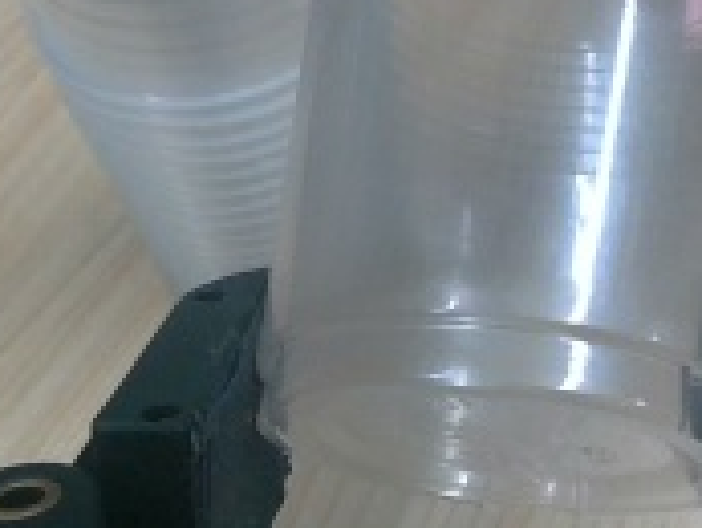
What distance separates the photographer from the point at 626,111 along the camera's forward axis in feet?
0.244

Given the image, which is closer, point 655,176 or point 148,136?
point 655,176

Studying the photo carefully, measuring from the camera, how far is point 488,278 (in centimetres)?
7.2

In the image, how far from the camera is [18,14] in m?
0.326

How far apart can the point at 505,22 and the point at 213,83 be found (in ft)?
0.302

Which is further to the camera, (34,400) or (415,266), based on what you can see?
(34,400)

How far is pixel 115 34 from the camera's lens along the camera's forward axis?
0.508 ft

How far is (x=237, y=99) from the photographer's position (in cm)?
16.3

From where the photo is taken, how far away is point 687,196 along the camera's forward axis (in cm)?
7.4

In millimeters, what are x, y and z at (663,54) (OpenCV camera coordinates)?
(27, -18, 75)

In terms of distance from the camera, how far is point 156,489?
74 millimetres

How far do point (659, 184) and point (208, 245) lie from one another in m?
0.138

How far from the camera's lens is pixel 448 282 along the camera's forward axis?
0.240 ft

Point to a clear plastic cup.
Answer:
[545, 172]

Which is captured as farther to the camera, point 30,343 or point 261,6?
point 30,343

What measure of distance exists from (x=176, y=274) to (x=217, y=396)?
0.145m

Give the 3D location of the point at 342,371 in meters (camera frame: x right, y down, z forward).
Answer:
(-0.001, 0.009, 0.075)
